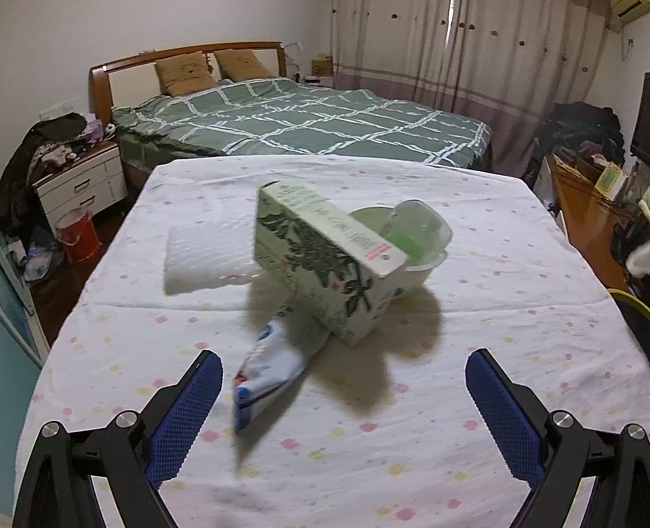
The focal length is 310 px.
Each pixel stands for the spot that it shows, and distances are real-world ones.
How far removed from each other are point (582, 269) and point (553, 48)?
9.556 ft

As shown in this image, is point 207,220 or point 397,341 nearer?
point 397,341

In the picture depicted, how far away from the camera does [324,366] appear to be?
201 mm

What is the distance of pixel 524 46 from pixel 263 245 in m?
3.119

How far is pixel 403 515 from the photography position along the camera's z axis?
0.123m

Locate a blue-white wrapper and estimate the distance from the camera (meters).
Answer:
[268, 372], 0.172 meters

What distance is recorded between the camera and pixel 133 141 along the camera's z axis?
137.5 cm

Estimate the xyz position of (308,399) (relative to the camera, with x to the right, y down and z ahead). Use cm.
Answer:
(-1.1, 8.5, 18.1)

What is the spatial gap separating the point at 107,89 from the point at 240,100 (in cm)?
96.2

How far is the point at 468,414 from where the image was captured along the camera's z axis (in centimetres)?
17.2

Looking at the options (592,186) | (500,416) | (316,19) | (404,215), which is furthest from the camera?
(316,19)

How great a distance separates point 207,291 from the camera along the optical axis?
0.250 metres

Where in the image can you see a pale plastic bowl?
(413, 242)

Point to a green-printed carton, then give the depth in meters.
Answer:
(323, 262), 0.194 meters

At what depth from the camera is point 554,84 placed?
6.056 ft

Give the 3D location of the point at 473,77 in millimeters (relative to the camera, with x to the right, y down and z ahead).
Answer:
(1370, -1778, 2267)

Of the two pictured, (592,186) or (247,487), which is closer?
(247,487)

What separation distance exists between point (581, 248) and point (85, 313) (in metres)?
1.105

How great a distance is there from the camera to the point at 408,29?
2321 mm

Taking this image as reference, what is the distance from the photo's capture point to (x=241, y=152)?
3.431ft
